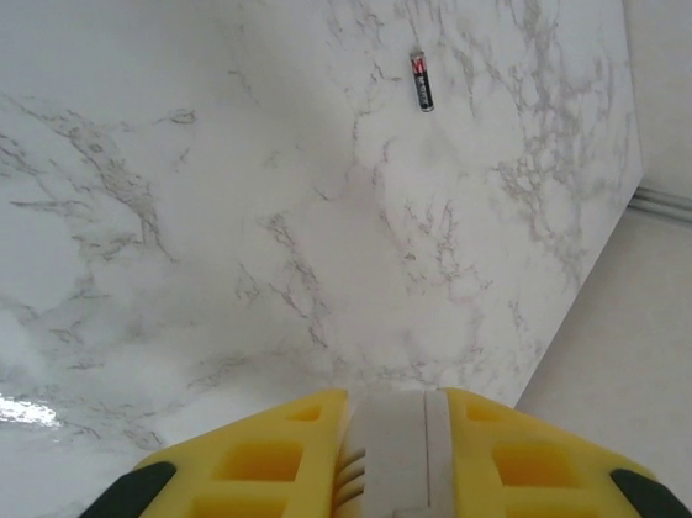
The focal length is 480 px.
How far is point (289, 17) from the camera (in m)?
0.269
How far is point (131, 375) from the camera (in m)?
0.273
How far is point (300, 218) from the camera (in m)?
0.322
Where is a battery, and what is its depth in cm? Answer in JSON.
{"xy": [418, 57], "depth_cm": 34.0}
